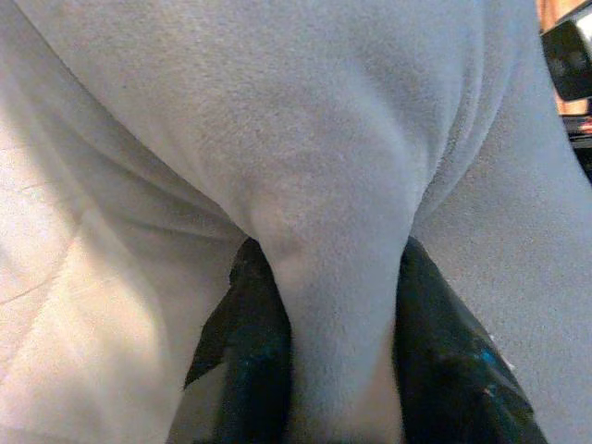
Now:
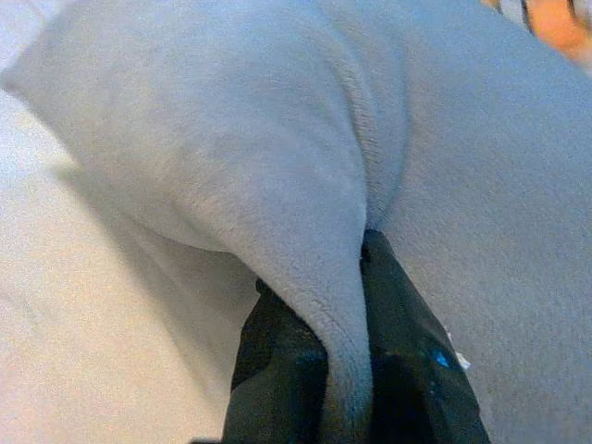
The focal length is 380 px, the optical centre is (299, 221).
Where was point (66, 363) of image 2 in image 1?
out of view
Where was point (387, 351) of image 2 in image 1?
on the gripper
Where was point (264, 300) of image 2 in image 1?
on the gripper
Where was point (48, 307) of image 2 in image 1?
out of view
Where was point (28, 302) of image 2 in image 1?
out of view
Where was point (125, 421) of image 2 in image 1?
out of view
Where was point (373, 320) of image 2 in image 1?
on the gripper
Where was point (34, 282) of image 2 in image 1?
out of view
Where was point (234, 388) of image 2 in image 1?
on the gripper
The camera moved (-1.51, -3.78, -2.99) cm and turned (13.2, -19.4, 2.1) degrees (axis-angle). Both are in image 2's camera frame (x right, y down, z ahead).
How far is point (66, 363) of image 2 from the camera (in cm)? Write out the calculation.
In image 1: out of view, so can't triangulate
Estimated depth ≈ 21.2 cm
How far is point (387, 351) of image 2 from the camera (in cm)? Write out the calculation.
In image 1: it moves with the camera, so can't triangulate
Estimated depth ≈ 5.6 cm
